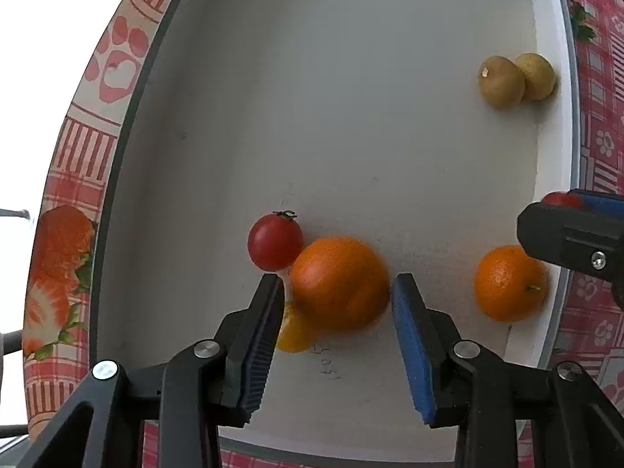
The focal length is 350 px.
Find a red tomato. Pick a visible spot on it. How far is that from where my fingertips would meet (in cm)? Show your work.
Where the fingertips would meet: at (337, 284), depth: about 13.1 cm
Red tomato: at (276, 237), depth: about 14.3 cm
Forward = object depth - fingertip depth = 14.3 - 13.1 = 1.2 cm
Right of the fingertips: about -2.5 cm
Down from the fingertips: about -1.6 cm
Total distance = sqrt(forward^2 + right^2 + down^2) = sqrt(1.2^2 + (-2.5)^2 + (-1.6)^2) = 3.2 cm
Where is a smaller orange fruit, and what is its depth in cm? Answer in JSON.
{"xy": [511, 280], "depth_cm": 14.0}
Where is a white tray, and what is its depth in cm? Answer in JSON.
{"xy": [323, 43], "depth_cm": 17.7}
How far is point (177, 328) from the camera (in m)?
0.154
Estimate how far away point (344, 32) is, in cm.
17.8
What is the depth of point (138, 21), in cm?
15.3
